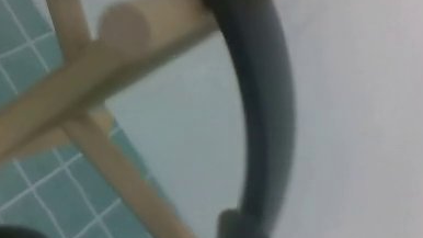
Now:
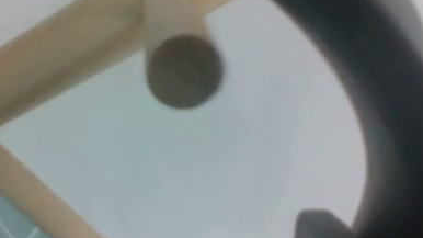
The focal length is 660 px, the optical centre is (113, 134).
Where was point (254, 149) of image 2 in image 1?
[391, 160]
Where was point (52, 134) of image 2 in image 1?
[192, 139]
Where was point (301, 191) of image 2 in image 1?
out of view
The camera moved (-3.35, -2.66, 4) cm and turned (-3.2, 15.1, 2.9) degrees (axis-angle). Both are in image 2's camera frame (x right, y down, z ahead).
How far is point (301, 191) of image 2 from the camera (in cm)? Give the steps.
Match in image 1: out of view, so can't triangulate
Depth by eye ≈ 48.6 cm
